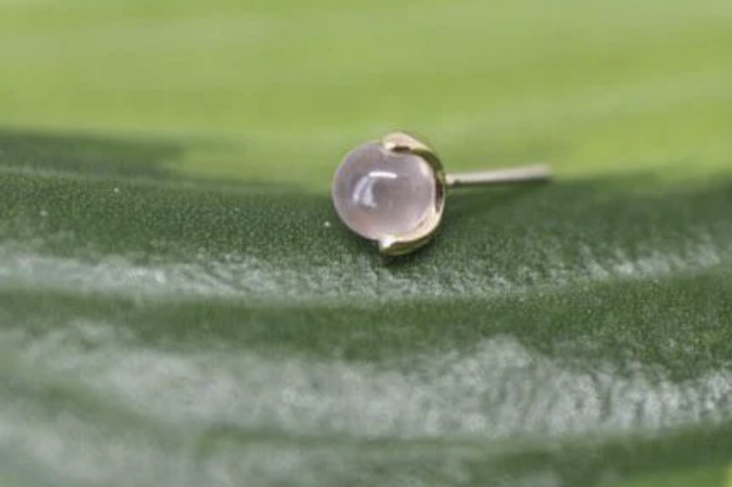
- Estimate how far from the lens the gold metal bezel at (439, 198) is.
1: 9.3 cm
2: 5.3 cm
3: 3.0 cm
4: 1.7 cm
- 1: 9.3 cm
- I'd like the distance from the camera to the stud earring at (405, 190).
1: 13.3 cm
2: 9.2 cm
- 2: 9.2 cm
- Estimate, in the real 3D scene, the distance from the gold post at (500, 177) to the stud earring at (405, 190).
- 0.8 cm.
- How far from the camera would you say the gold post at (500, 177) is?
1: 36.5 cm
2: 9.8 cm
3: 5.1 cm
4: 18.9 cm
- 2: 9.8 cm
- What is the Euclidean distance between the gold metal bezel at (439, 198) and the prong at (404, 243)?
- 0.5 cm.
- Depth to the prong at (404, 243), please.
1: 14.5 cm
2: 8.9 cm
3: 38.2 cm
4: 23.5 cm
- 2: 8.9 cm
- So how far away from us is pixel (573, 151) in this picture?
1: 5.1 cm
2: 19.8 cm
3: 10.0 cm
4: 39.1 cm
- 3: 10.0 cm
